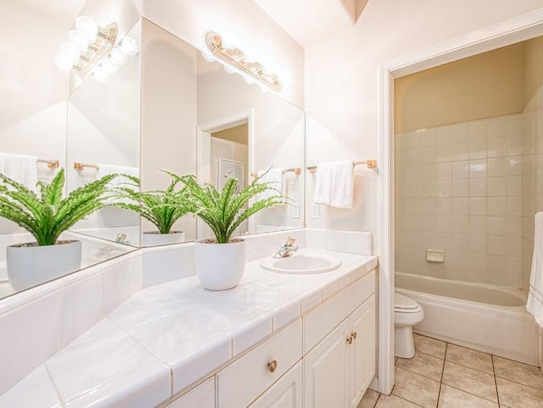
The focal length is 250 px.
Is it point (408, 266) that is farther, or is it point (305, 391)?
point (408, 266)

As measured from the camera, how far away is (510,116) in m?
2.16

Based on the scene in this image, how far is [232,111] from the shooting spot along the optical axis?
4.72ft

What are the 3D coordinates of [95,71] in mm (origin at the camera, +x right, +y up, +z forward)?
(-603, 456, 886)

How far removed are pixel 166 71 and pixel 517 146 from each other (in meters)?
2.88

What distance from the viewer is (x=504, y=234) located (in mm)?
2189

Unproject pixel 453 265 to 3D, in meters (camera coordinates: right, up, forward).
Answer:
(1.89, -0.64, 2.45)

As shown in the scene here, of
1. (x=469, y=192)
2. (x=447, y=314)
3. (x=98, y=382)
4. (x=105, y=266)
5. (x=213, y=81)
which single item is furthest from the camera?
(x=469, y=192)

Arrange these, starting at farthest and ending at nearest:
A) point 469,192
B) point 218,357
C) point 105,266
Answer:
point 469,192 → point 105,266 → point 218,357

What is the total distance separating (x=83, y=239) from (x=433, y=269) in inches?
117

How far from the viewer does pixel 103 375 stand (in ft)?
1.51

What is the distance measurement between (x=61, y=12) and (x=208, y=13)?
2.61 feet

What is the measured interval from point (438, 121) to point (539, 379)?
2261 mm

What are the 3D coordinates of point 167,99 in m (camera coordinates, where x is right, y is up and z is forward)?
(-0.45, 0.46, 1.11)

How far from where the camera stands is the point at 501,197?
7.22 feet

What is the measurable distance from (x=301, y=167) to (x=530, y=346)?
2051 mm

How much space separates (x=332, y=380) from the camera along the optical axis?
1.02 m

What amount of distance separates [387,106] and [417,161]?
1.53 m

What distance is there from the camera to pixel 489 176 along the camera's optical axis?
2.26 meters

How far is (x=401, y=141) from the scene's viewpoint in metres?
2.78

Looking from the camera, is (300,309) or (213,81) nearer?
(300,309)

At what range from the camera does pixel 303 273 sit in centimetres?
113

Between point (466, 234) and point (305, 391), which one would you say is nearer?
point (305, 391)
